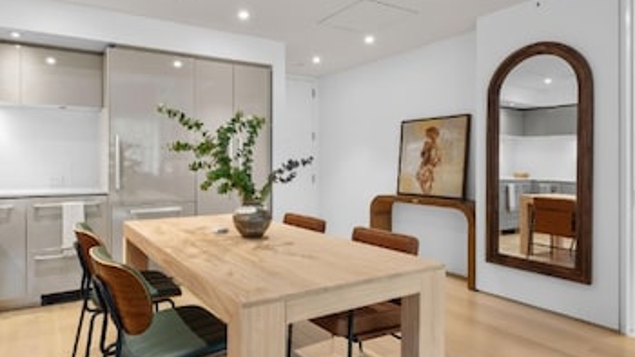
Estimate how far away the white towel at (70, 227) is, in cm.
330.1
